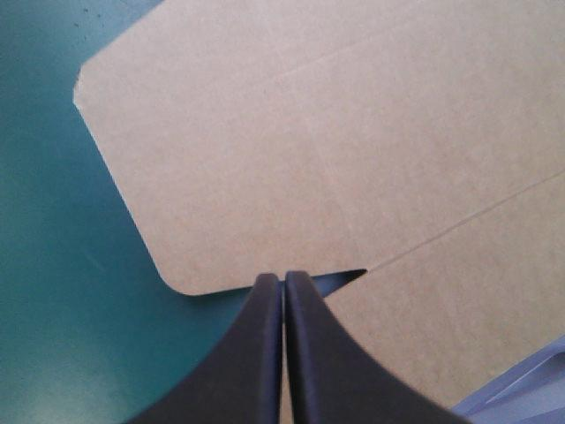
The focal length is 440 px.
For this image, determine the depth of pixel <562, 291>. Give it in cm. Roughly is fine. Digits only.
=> 28
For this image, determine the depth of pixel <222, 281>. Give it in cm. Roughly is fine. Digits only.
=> 26
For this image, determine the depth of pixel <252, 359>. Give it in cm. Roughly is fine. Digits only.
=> 8
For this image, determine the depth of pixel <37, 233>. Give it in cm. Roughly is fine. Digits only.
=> 27
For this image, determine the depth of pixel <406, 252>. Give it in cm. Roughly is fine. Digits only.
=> 28
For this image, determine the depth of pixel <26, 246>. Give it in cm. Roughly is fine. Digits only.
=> 26
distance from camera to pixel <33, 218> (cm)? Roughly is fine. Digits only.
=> 27
